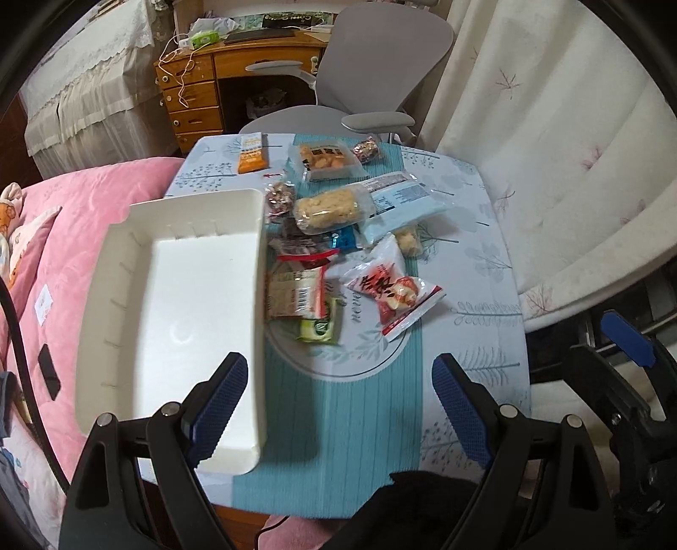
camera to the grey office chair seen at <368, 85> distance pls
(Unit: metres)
0.653 metres

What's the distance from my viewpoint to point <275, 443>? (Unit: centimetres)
26.3 centimetres

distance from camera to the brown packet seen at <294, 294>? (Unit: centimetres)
31.5 centimetres

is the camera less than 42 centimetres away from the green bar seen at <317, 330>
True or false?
True

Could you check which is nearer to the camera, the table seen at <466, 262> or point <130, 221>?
Point <130, 221>

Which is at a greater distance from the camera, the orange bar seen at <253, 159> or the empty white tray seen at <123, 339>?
The orange bar

